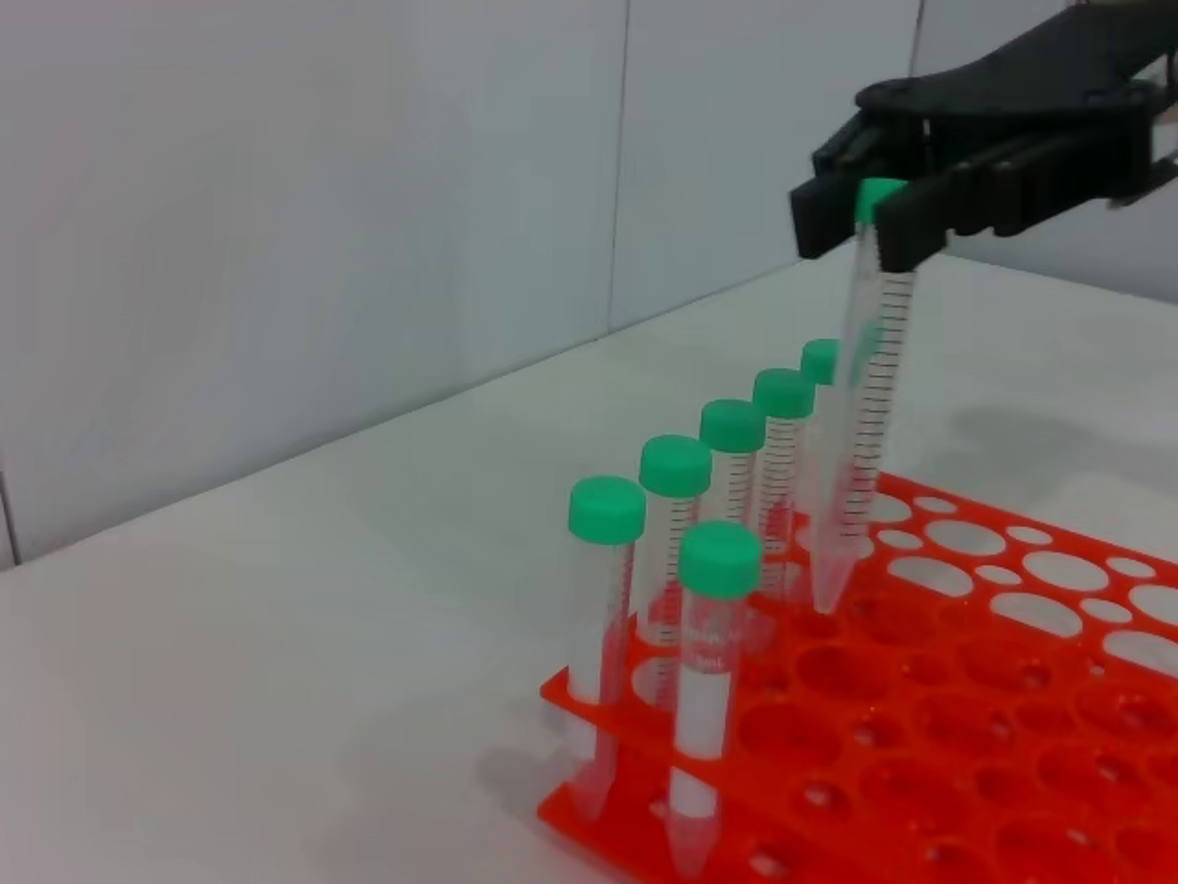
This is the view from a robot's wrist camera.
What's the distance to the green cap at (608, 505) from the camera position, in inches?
11.7
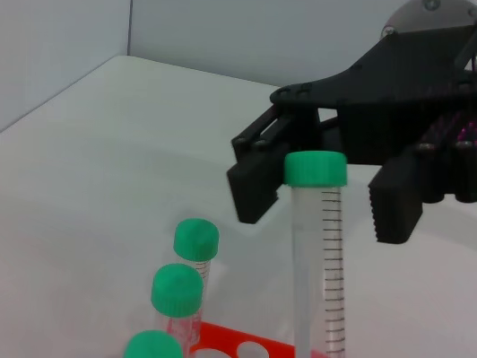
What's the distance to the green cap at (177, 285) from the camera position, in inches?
8.6
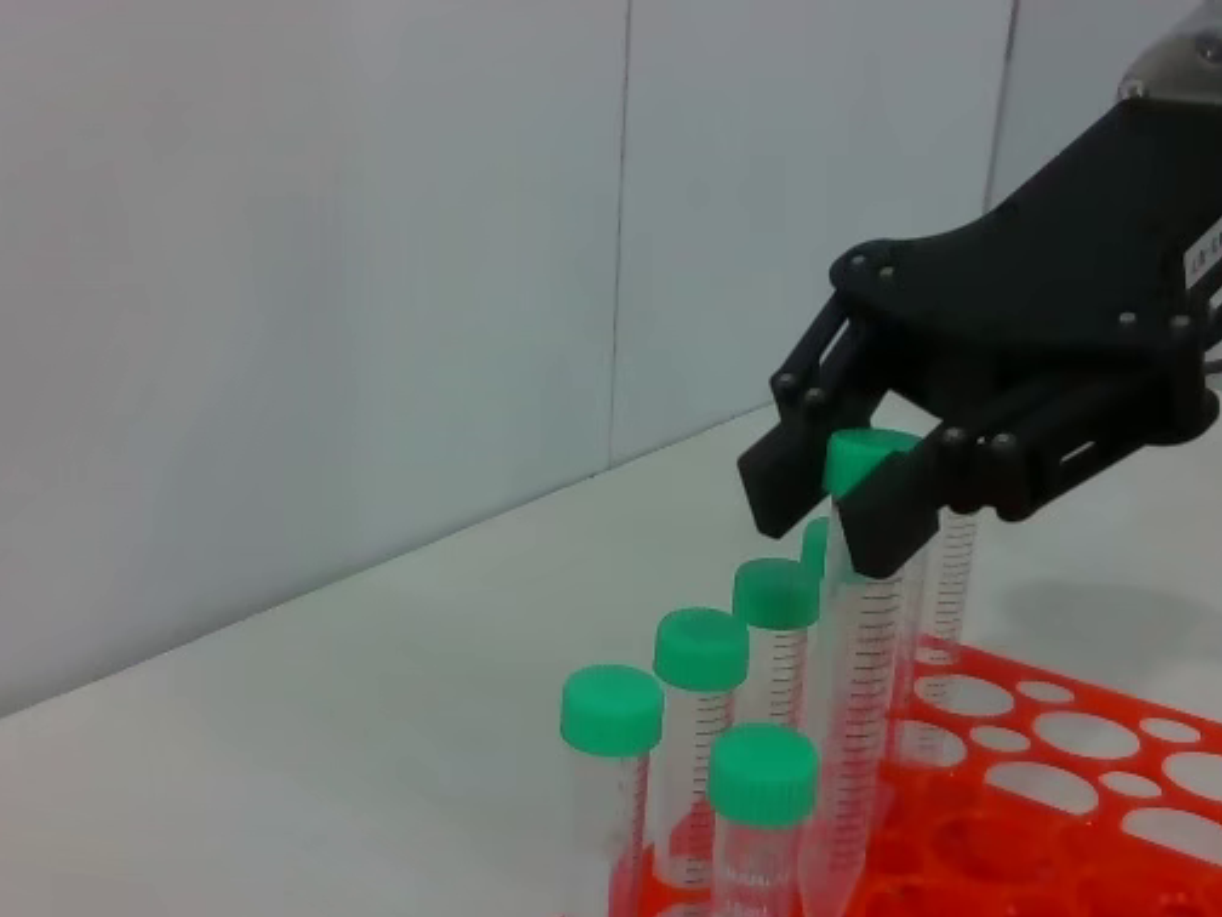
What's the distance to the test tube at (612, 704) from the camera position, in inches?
11.6
